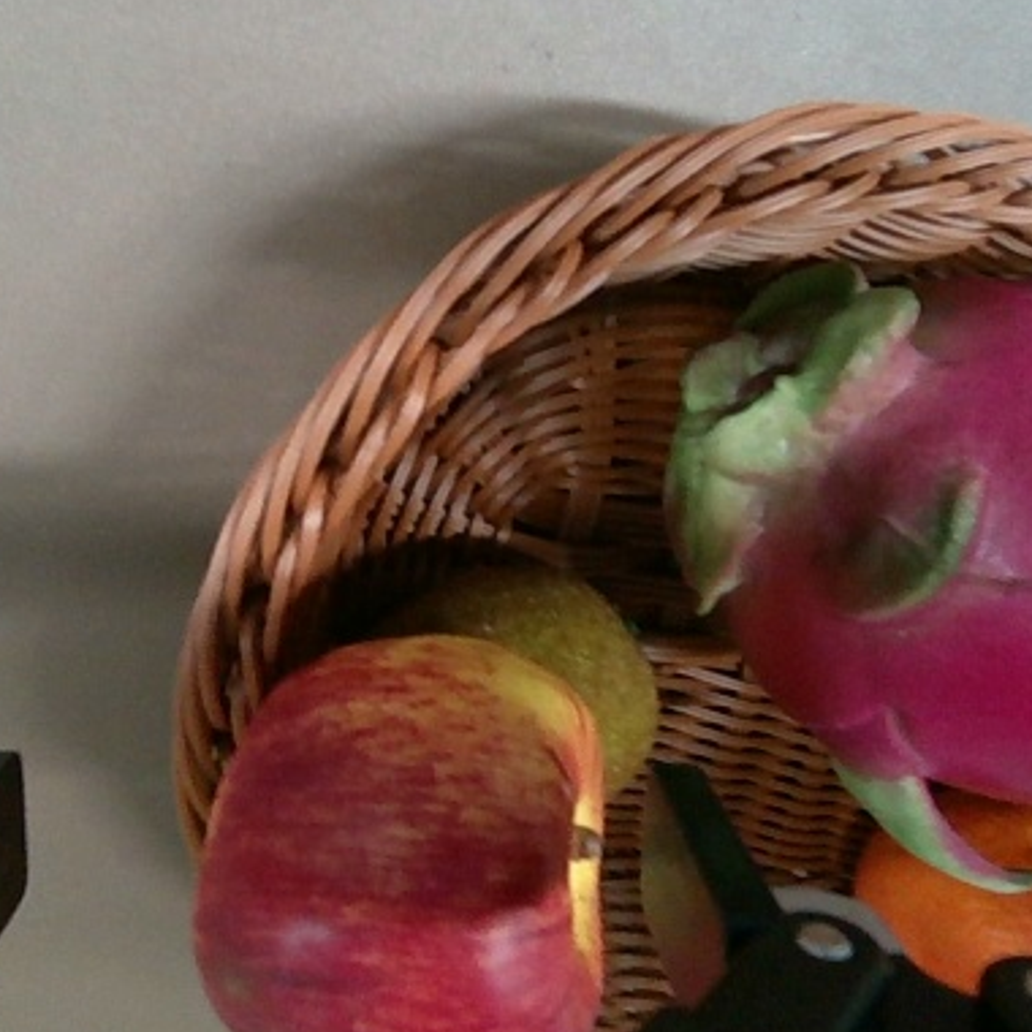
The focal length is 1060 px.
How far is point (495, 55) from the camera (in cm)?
22.2
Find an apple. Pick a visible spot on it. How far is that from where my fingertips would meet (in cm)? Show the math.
Where the fingertips would meet: pixel (336, 822), depth ~ 16.4 cm
Apple: pixel (395, 878), depth ~ 14.2 cm
Ahead = object depth - fingertip depth = 14.2 - 16.4 = -2.2 cm
Right of the fingertips ~ 0.9 cm
Down from the fingertips ~ -0.1 cm
Straight-line distance = sqrt(ahead**2 + right**2 + down**2) = sqrt((-2.2)**2 + 0.9**2 + (-0.1)**2) = 2.4 cm
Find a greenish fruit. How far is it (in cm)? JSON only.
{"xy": [571, 631], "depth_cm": 21.0}
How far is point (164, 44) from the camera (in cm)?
20.9
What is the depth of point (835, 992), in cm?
9.7
